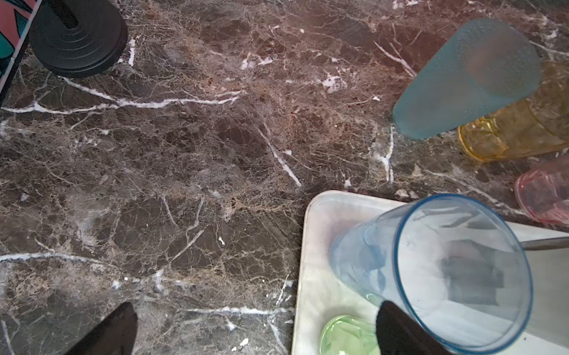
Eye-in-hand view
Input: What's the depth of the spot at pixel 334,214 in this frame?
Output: The spot at pixel 334,214 sits about 301 mm away.
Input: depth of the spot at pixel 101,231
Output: Estimated at 252 mm.
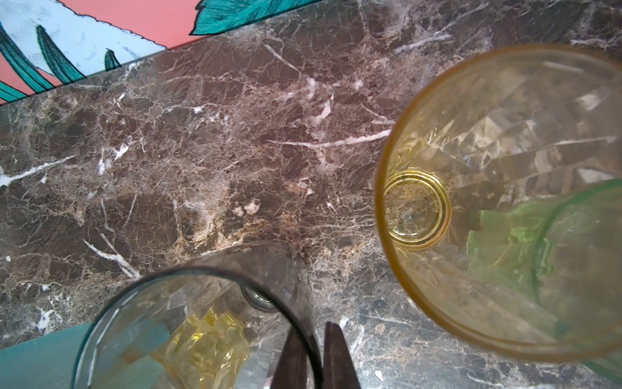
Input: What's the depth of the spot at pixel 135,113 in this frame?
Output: The spot at pixel 135,113 sits about 255 mm away.
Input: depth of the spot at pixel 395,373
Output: Estimated at 195 mm.
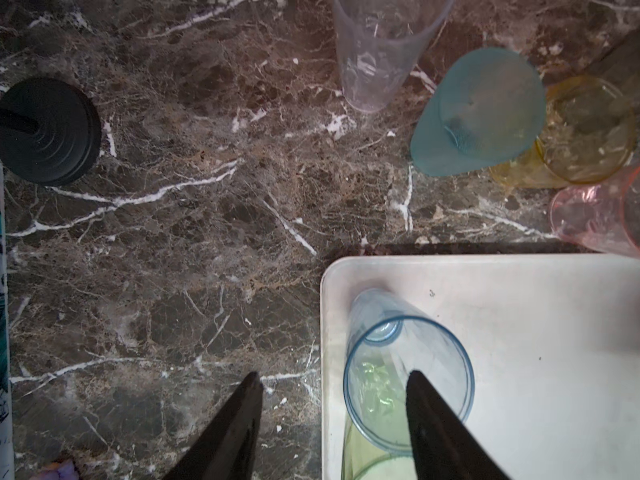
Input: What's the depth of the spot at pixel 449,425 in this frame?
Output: The spot at pixel 449,425 sits about 69 mm away.
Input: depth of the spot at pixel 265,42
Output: Estimated at 310 mm.
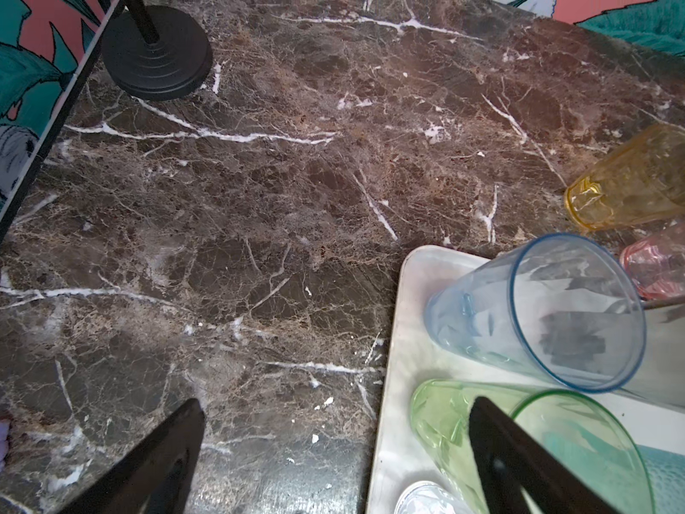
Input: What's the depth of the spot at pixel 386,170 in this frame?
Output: The spot at pixel 386,170 sits about 332 mm away.
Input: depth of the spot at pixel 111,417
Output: Estimated at 238 mm.
